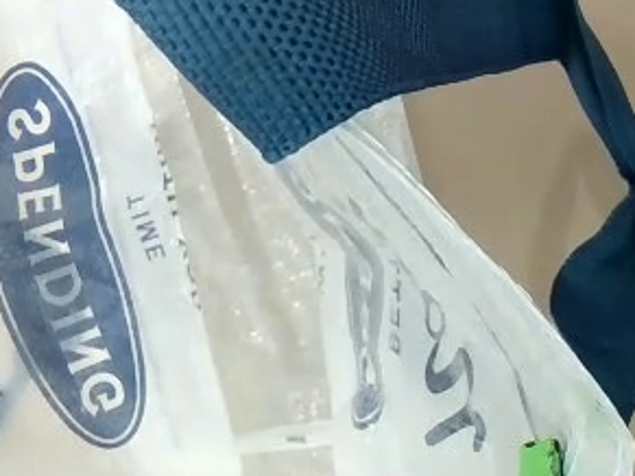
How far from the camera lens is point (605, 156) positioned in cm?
27.9

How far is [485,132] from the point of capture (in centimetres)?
30.2

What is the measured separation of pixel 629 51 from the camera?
0.870 feet

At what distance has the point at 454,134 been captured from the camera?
30.9 cm

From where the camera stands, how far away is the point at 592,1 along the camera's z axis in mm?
267

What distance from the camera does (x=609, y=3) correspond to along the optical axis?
0.264 meters
